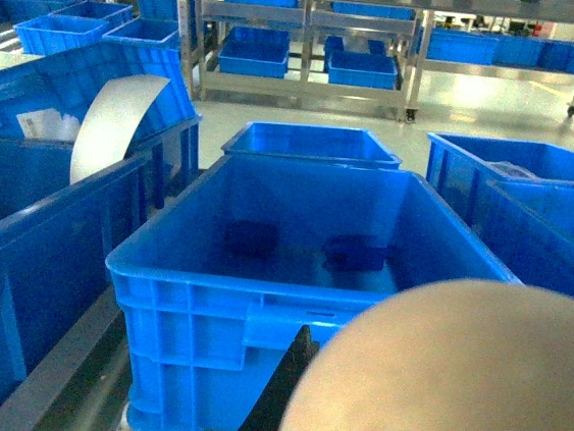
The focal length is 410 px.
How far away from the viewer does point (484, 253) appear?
37.0cm

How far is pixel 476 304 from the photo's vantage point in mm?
73

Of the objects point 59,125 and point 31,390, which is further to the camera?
point 59,125

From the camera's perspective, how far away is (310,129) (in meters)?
1.044

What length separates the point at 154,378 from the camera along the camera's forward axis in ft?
1.082

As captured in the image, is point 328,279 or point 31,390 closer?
point 31,390

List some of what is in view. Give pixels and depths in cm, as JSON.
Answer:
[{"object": "tray", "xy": [271, 384], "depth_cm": 8.9}, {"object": "curved white sheet", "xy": [113, 119], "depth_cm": 62.1}]

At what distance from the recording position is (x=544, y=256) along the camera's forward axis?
0.465 m

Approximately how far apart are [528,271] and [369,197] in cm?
27.0

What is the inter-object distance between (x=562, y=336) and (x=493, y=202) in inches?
24.25

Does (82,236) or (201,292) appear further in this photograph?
(82,236)

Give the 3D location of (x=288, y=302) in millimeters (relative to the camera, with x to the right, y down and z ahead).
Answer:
(1, 62, 289)

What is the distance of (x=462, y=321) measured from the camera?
0.229 feet

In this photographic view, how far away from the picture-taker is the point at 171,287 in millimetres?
296

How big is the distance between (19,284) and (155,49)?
631mm

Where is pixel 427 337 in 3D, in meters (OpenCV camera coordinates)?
(0.024, 0.021, 0.069)

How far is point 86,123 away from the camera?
0.631 m

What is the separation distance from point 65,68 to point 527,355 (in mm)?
784
